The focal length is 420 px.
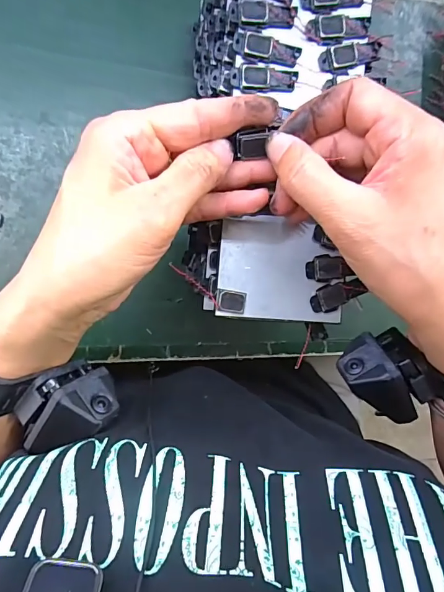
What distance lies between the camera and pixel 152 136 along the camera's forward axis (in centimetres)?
18.9

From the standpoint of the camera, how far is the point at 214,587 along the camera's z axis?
160mm

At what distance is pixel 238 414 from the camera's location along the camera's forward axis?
0.26 m

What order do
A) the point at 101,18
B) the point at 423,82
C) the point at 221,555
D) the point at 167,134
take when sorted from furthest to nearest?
the point at 423,82 > the point at 101,18 > the point at 167,134 > the point at 221,555

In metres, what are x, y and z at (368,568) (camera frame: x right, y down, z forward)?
(0.061, 0.114, 0.175)

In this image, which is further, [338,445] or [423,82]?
[423,82]

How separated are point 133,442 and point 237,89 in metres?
0.21

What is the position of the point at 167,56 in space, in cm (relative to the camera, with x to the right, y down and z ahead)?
(-4.5, -19.9, 34.9)

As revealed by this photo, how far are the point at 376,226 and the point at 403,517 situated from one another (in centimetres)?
13.3

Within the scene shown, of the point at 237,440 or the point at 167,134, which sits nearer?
the point at 167,134

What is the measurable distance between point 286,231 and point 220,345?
0.13 m

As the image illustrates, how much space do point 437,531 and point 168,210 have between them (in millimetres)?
186

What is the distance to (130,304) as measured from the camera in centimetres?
33.8

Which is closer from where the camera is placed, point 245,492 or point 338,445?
point 245,492

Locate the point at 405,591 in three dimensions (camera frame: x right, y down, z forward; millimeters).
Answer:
(74, 119, 169)

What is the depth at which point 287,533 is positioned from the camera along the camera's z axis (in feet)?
0.62

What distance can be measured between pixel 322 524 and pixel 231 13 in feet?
0.90

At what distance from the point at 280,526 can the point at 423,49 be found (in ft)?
1.25

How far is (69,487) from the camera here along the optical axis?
189 millimetres

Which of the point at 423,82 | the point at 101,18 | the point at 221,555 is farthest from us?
the point at 423,82

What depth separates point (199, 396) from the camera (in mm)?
279

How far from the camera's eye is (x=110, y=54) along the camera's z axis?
33.2 centimetres

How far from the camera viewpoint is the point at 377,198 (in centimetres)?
18.4
